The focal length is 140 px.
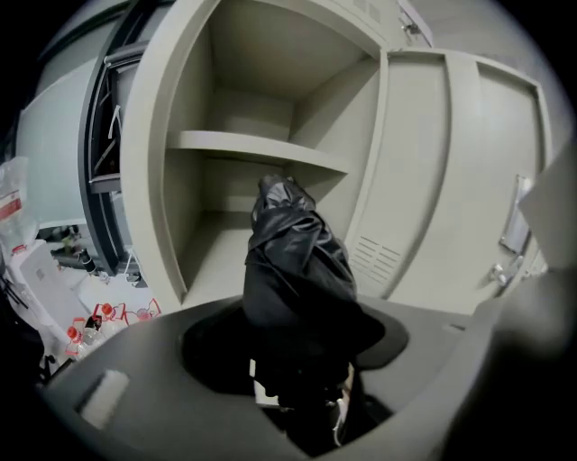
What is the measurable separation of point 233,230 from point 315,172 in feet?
0.876

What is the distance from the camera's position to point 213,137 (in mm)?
124

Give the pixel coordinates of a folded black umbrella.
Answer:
[293, 257]

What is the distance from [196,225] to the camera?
341 millimetres

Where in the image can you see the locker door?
(451,180)

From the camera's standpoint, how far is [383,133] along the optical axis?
0.149 metres

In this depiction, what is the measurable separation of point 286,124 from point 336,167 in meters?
0.380

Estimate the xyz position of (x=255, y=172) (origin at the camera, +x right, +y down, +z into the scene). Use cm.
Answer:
(-12.6, -21.0, 46.7)

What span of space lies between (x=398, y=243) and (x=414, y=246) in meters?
0.023

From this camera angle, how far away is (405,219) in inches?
5.92

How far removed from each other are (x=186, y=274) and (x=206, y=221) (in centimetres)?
23.0

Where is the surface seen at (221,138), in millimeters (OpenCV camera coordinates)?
(-78, -105, 128)

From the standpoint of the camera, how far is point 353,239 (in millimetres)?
216

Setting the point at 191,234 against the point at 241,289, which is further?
the point at 191,234

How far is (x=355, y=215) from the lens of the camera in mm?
196

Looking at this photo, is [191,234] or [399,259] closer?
[399,259]

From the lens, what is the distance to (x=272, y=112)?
15.70 inches

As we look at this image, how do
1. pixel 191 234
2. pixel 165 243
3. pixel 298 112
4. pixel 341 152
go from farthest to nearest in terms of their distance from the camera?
pixel 298 112, pixel 191 234, pixel 341 152, pixel 165 243

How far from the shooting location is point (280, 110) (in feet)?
1.322
